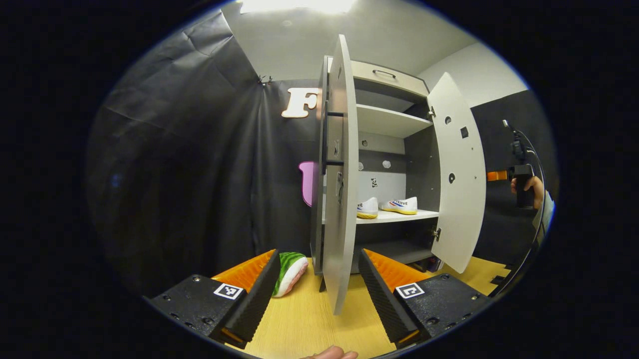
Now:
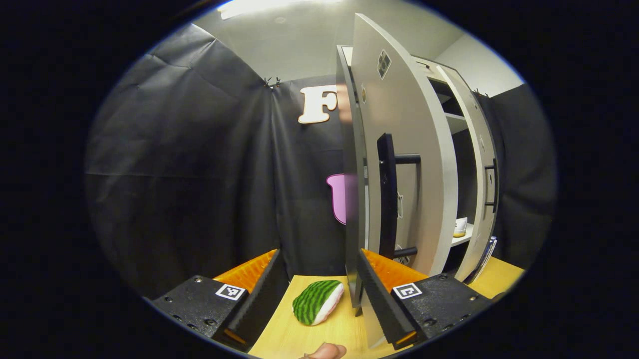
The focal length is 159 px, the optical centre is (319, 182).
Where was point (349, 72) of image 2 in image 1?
[327, 78]
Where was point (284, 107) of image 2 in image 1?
[271, 103]
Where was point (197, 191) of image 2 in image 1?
[192, 157]
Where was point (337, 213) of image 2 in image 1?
[305, 195]
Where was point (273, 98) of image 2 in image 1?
[263, 94]
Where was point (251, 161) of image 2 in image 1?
[237, 143]
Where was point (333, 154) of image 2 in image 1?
[306, 144]
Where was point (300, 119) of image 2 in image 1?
[283, 114]
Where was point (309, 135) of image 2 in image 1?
[289, 128]
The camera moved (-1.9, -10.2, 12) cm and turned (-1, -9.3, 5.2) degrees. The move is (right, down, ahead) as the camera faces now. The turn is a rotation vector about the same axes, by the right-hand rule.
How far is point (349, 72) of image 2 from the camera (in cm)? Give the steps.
Match in image 1: (327, 78)
Lens distortion: too large to triangulate
Estimated depth ≈ 34.4 cm
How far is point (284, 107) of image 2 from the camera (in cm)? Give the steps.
Match in image 1: (271, 103)
Lens distortion: too large to triangulate
Estimated depth ≈ 83.1 cm
